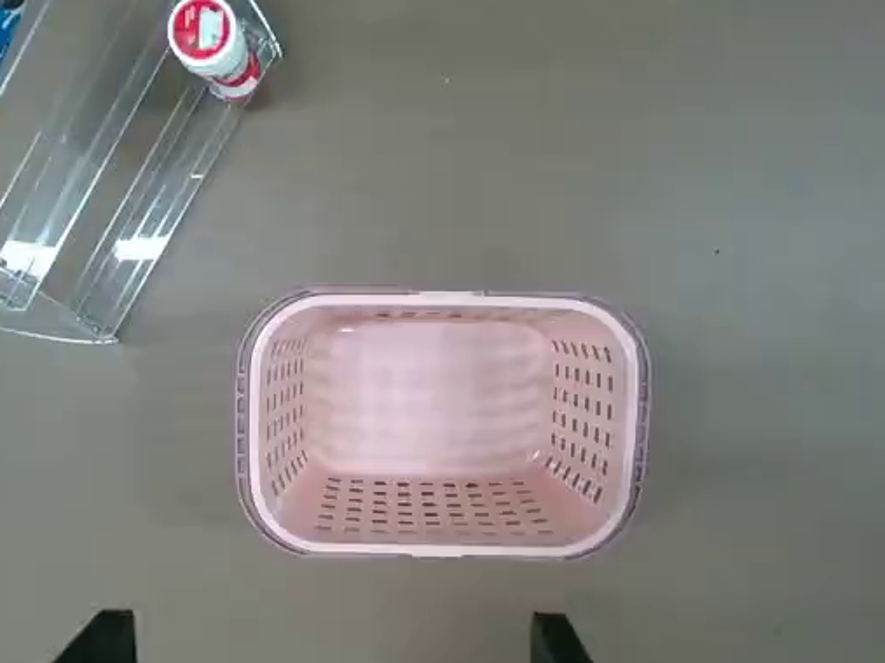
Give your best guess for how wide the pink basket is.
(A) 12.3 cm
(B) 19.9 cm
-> (B) 19.9 cm
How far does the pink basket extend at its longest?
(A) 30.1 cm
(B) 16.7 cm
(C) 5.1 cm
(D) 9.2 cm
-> (A) 30.1 cm
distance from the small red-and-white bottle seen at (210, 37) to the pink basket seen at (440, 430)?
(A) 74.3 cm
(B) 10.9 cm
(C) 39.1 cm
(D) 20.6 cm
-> (C) 39.1 cm
